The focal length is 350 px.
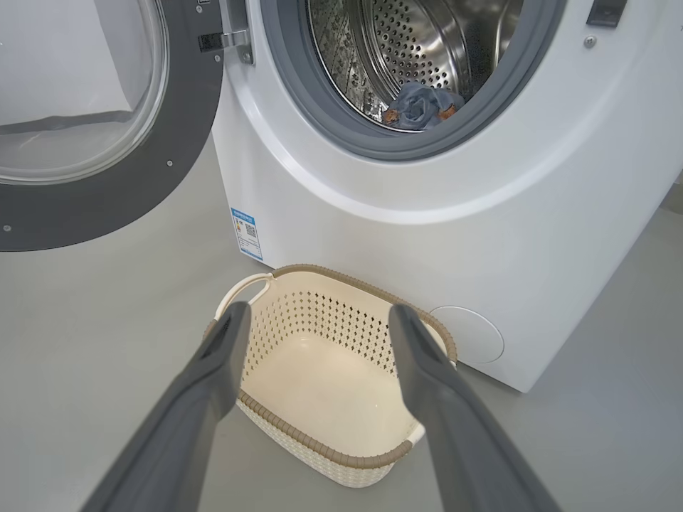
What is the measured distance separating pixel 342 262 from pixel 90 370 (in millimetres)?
427

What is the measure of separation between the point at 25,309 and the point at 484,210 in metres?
0.793

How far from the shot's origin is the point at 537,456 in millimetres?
429

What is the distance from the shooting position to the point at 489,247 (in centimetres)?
39.1

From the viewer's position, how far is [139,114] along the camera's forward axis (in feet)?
1.236

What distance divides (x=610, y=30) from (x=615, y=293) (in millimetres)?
512

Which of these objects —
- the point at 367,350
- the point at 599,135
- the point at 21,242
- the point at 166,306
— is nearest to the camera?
the point at 599,135

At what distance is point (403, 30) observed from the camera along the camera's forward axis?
24.50 inches

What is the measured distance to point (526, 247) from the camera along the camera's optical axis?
36.8cm

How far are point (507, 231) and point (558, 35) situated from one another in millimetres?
173

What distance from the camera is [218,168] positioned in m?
1.050

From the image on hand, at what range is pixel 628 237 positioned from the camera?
12.34 inches

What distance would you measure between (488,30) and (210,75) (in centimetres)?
45.5

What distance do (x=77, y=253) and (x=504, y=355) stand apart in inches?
33.46

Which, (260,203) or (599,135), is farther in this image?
(260,203)

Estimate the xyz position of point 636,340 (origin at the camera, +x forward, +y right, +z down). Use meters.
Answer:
(0.559, 0.447, 0.129)

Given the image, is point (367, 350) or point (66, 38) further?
point (367, 350)

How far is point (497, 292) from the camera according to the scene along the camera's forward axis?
0.415 meters

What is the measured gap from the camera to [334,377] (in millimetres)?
515

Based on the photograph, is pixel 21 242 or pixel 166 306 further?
pixel 166 306

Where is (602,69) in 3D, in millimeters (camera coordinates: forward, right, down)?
(276, 199, -143)

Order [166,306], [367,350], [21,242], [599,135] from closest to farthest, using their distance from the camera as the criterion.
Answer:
[599,135] < [21,242] < [367,350] < [166,306]

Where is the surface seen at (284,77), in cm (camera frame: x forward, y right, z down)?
(44.1, -7.3, -23.0)
